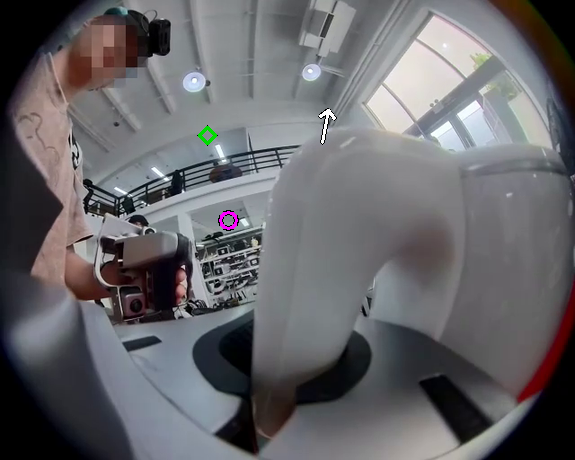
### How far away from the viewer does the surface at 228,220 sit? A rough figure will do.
Looks like 3.8 metres.

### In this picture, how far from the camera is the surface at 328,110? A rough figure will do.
Somewhere near 3.3 metres.

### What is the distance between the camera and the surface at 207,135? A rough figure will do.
I'd estimate 3.1 metres.

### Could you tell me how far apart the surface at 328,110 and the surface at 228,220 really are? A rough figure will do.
roughly 4.5 metres

